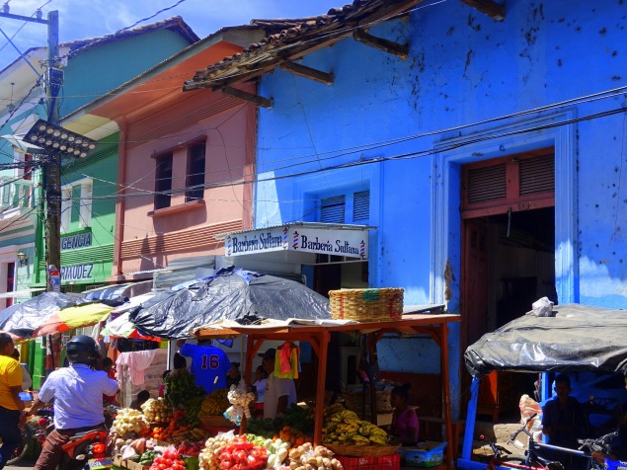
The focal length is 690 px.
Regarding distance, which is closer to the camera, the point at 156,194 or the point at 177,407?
the point at 177,407

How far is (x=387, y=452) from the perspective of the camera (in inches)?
256

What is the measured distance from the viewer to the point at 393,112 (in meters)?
11.2

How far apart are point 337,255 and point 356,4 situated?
152 inches

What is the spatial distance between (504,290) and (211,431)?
527 centimetres

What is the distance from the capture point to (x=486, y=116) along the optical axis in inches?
383

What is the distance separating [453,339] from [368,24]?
482 centimetres

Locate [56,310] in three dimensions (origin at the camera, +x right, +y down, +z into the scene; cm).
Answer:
(-457, 137, 1288)

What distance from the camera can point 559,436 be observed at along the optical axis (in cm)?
712

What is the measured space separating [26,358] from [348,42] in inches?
588

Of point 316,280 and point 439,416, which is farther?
point 316,280

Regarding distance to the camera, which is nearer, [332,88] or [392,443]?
[392,443]

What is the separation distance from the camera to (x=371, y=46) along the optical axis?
37.2 feet

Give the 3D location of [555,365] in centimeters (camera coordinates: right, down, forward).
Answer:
(223, 120, 615)

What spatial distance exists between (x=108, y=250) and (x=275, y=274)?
783 cm

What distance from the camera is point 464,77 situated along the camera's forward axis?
10.1 m

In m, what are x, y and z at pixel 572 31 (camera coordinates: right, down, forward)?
(3.36, -2.65, 8.88)

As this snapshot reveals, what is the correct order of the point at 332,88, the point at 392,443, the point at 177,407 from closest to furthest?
the point at 392,443 < the point at 177,407 < the point at 332,88

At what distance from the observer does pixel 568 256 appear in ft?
27.6

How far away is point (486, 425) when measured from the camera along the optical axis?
9.48 metres

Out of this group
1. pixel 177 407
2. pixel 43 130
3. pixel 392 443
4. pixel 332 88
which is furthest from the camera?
pixel 43 130

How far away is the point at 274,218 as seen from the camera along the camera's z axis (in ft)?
43.1

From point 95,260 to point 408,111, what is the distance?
11209 millimetres
